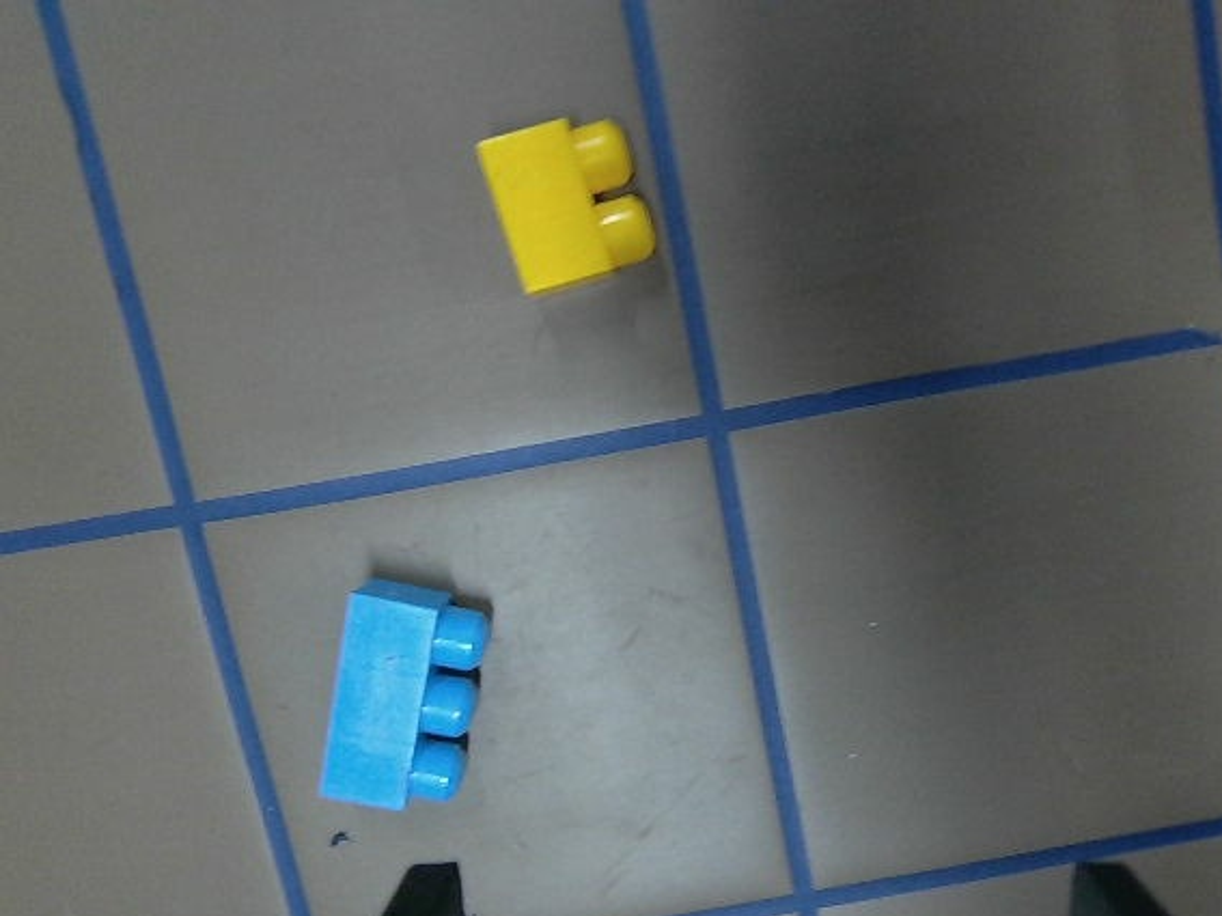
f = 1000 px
[request] How much does the blue block at pixel [399, 716] measure along its longest side? Answer in a sentence.
[reply] The longest visible dimension of the blue block at pixel [399, 716] is 100 millimetres.
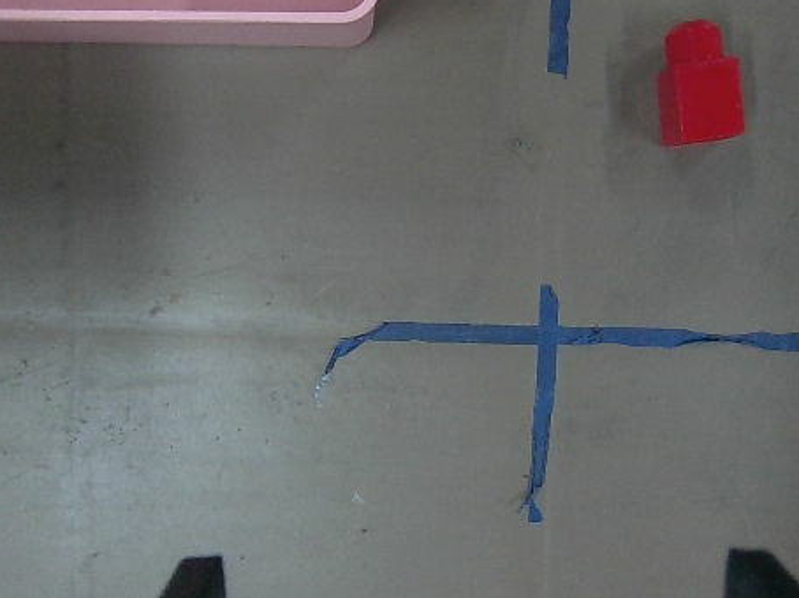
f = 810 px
[request] How much does the red block measure along its longest side? Answer in a sentence.
[reply] The longest visible dimension of the red block is 59 millimetres.
